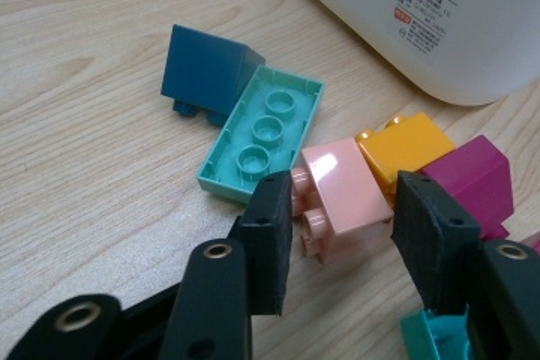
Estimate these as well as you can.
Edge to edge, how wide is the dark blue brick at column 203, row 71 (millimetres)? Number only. 33
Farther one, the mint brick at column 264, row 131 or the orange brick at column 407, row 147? mint brick
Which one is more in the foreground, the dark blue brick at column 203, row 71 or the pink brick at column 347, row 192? pink brick
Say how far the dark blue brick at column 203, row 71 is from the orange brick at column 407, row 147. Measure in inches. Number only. 3.4
